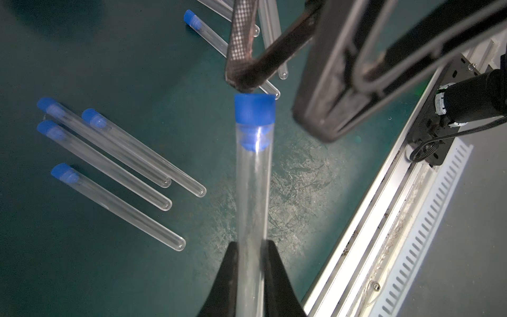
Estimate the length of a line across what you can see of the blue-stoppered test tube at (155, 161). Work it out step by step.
Physical size ≈ 16.2 cm
Endpoints: (83, 112), (203, 195)
Apparent size = √((203 − 83)² + (195 − 112)²) = 146 px
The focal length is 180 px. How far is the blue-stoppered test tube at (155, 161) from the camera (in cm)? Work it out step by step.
Depth = focal length × physical size / apparent size = 180 × 16.2 / 146 = 20.0 cm
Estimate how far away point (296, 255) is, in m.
0.238
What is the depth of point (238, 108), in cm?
7.3
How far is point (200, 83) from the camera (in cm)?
23.1
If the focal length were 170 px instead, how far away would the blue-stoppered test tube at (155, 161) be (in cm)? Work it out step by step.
Depth = focal length × physical size / apparent size = 170 × 16.2 / 146 = 18.9 cm
